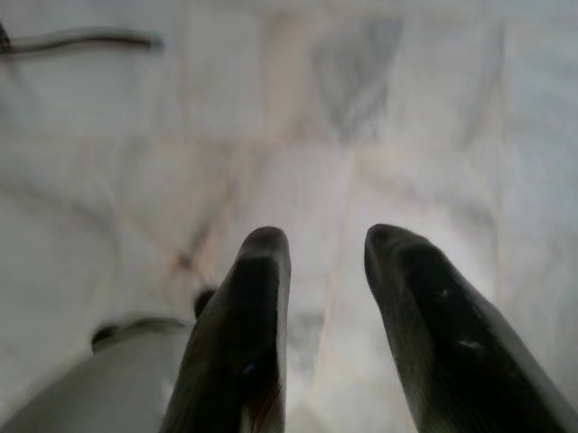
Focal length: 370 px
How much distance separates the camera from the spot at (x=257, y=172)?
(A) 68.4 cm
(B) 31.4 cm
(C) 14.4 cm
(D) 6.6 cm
A
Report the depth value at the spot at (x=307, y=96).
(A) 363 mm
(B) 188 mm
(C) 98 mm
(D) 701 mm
D
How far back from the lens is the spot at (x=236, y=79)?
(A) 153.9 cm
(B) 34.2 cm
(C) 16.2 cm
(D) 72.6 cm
D
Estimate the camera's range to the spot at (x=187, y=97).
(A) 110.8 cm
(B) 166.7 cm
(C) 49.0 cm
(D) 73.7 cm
D
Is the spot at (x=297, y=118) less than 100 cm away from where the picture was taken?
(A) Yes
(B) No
A
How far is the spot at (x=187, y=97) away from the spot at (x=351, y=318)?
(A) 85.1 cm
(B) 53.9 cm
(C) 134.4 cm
B
